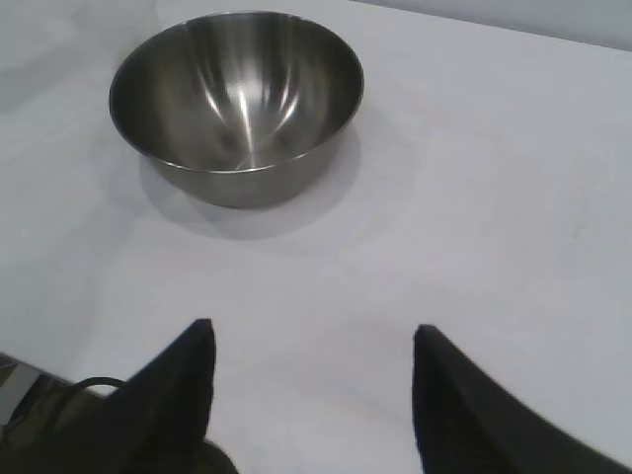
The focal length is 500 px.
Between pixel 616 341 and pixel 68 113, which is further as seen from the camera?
pixel 68 113

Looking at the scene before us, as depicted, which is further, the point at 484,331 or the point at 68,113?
the point at 68,113

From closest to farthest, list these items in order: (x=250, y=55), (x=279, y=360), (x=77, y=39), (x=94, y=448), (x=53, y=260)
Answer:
(x=94, y=448)
(x=279, y=360)
(x=53, y=260)
(x=250, y=55)
(x=77, y=39)

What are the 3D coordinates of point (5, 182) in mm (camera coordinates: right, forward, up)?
(-268, 438, 38)

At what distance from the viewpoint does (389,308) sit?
35.8 centimetres

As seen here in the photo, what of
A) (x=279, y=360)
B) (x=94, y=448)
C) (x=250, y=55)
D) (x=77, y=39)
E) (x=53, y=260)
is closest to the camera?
(x=94, y=448)

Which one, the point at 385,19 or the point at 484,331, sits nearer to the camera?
the point at 484,331

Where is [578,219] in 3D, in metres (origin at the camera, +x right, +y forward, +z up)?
(0.205, 0.405, 0.005)

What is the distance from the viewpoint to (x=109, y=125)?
48.2 cm

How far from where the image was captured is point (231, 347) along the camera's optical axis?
342 millimetres

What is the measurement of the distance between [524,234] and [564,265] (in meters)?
0.036

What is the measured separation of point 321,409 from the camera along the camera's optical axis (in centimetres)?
31.5

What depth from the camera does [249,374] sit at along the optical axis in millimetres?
330

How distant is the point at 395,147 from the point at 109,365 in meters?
0.292

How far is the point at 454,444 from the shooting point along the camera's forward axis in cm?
9.2

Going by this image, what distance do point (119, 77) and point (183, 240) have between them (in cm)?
13.4

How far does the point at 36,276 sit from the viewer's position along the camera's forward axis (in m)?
0.379

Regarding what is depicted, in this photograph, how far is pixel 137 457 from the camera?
7.1 cm

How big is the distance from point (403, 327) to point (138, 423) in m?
0.288

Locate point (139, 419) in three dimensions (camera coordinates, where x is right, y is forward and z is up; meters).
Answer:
(-0.027, 0.078, -0.030)

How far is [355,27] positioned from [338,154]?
210 mm

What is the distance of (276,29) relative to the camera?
1.510 ft

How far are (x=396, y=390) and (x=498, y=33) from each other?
1.428 feet
